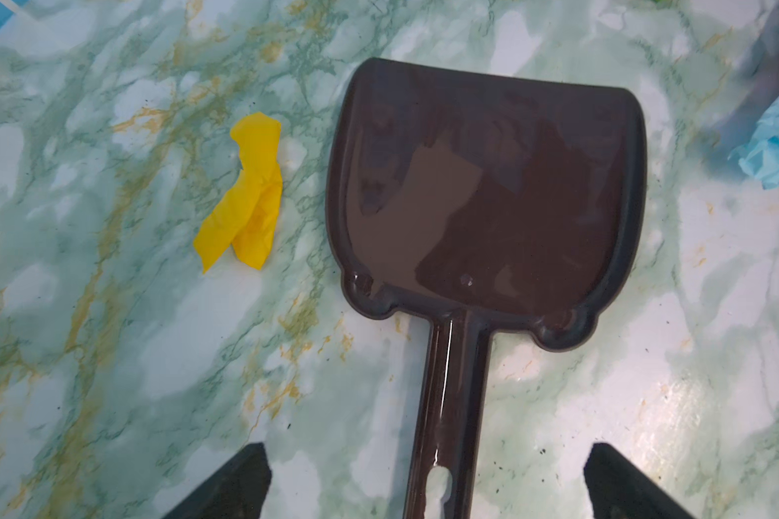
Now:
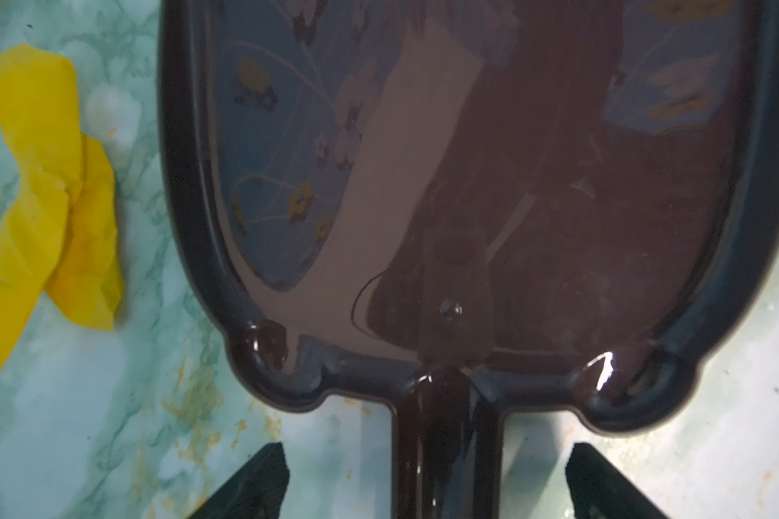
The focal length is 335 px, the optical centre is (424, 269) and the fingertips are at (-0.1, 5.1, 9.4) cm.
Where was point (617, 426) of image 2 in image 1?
[556, 347]
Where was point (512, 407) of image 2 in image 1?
[497, 329]
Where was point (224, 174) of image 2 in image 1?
[353, 189]
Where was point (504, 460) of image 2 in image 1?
[489, 370]
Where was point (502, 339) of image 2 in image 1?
[494, 296]
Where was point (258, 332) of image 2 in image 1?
[357, 279]
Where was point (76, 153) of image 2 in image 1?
[271, 167]
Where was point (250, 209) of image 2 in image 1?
[364, 209]
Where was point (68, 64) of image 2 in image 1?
[278, 125]
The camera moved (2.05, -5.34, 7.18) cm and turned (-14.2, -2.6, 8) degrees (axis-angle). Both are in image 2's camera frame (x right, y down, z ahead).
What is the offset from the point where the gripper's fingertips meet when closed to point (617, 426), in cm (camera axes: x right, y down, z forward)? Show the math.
Same point in image 1: (556, 347)
Lens distortion: small
Without the rotation = (556, 347) rotated by (14.2, 2.6, -8) degrees = (575, 243)
Shift in y = 243 - 426 = -183 px
Pixels from centre = 243 - 269 = -26 px
Depth = (focal length * move down - pixels from centre * move ahead) / shift = (335 * (-5.34) - (-26) * 7.18) / (-183) = (-1788.9 - (-186.68)) / (-183) = -1602.22 / (-183) = 8.8 cm
Right of the camera: about 5.0 cm
Down from the camera: about 3.9 cm
From the fingertips = (right, down, depth) - fingertips = (5.0, 3.9, 8.8) - (-0.1, 5.1, 9.4) = (5.1, -1.2, -0.6) cm
Would closing now pinch that exact spot? no
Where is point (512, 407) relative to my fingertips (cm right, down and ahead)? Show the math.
Same point in image 1: (497, 329)
Lens distortion: small
Without the rotation = (497, 329) rotated by (14.2, 2.6, -8) degrees = (514, 234)
Shift in y = 234 - 407 = -173 px
Pixels from centre = 234 - 269 = -35 px
Depth = (focal length * move down - pixels from centre * move ahead) / shift = (335 * (-5.34) - (-35) * 7.18) / (-173) = (-1788.9 - (-251.3)) / (-173) = -1537.6 / (-173) = 8.9 cm
Right of the camera: about 2.3 cm
Down from the camera: about 3.4 cm
From the fingertips = (right, down, depth) - fingertips = (2.3, 3.4, 8.9) - (-0.1, 5.1, 9.4) = (2.4, -1.7, -0.5) cm
Would closing now pinch that exact spot? maybe
